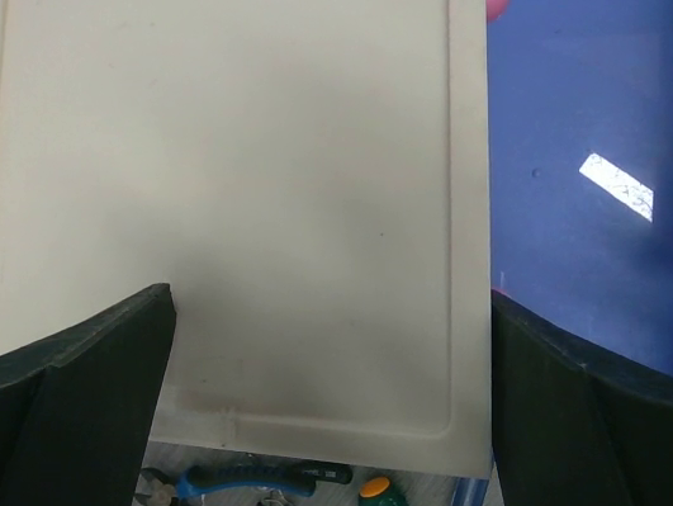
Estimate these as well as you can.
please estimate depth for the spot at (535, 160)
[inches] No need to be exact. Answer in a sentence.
The spot at (535, 160) sits about 11 in away.
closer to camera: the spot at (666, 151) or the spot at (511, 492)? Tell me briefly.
Closer: the spot at (511, 492)
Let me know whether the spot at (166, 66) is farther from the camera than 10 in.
Nope
